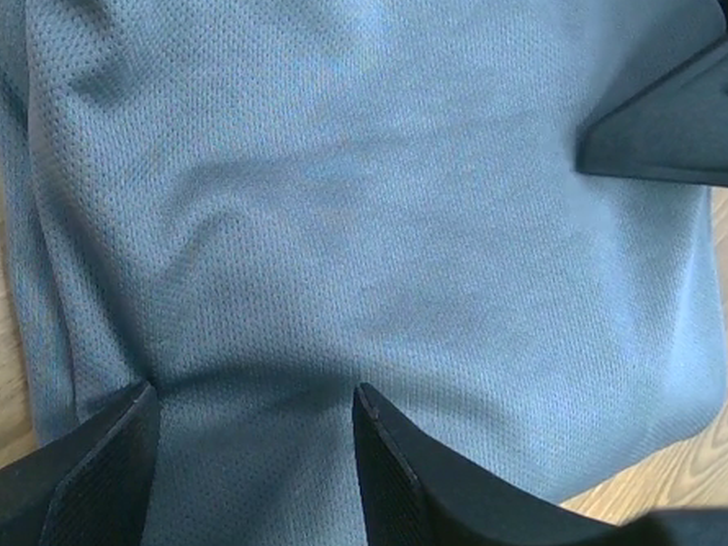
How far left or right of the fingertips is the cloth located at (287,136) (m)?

right: 0.008 m

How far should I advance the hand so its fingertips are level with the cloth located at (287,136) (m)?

around 0.047 m

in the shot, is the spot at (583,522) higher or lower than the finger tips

lower

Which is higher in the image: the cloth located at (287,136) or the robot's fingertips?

the cloth located at (287,136)

